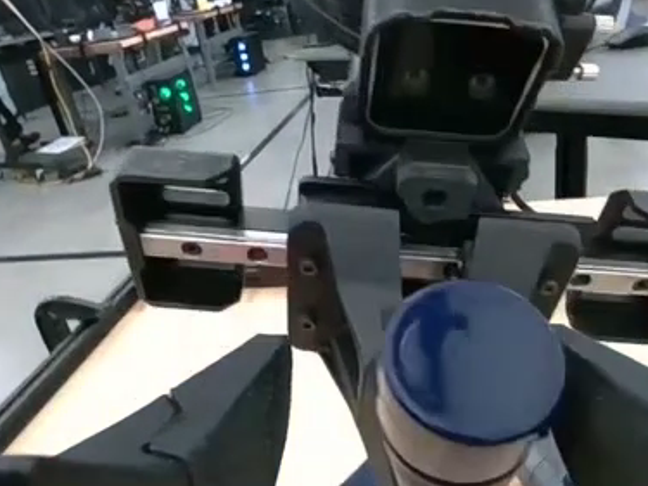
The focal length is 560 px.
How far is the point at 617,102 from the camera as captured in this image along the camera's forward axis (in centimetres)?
78.3

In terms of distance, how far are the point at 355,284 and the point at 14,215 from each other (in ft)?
13.531

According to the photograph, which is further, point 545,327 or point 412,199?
point 412,199

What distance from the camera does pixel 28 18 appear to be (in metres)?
4.266

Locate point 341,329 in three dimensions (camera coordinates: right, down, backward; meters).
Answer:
(0.005, 0.026, -0.167)

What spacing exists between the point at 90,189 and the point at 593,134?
375.0 centimetres

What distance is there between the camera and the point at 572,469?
0.088 meters

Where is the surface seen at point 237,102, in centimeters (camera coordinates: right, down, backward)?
(-82.7, -136.0, -551.6)

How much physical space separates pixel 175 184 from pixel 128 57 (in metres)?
5.388

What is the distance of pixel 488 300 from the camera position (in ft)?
0.306

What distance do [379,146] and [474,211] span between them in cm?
3.5

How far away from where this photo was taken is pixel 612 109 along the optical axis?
78.5cm

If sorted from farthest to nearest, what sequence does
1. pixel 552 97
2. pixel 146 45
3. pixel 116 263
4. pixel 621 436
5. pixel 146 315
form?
1. pixel 146 45
2. pixel 116 263
3. pixel 552 97
4. pixel 146 315
5. pixel 621 436

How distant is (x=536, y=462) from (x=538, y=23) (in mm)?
257

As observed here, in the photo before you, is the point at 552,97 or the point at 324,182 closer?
the point at 324,182

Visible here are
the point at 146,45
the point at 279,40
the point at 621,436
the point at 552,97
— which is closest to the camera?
the point at 621,436

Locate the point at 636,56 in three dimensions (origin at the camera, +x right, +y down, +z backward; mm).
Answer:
(585, -349, -1003)

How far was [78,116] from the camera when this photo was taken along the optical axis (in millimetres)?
4666

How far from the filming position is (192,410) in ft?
0.231

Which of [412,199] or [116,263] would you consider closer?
[412,199]

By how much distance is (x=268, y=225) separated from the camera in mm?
176

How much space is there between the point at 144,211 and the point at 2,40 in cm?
479.4

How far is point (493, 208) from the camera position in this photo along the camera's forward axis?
6.63 inches
